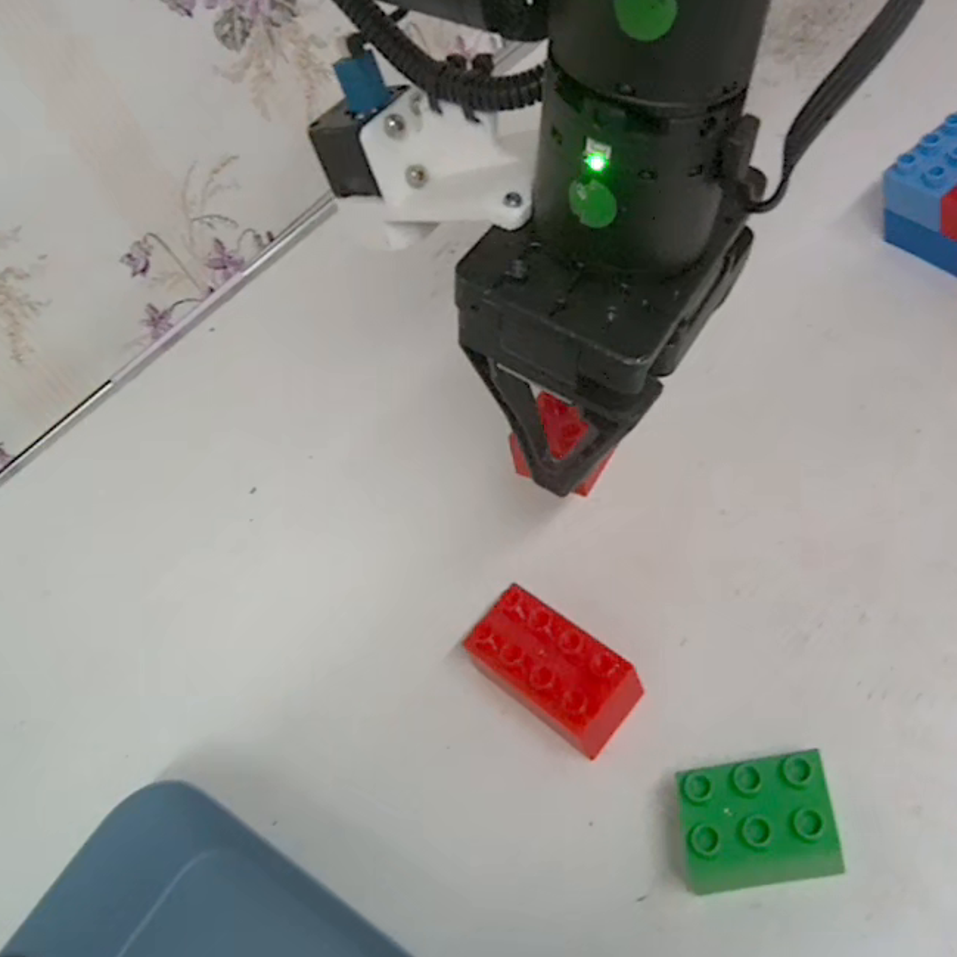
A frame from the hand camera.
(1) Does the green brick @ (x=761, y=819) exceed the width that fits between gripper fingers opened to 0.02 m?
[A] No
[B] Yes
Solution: B
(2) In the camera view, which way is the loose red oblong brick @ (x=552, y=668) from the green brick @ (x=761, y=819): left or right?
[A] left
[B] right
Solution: A
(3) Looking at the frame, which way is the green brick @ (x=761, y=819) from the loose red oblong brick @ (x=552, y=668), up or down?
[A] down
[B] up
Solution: A
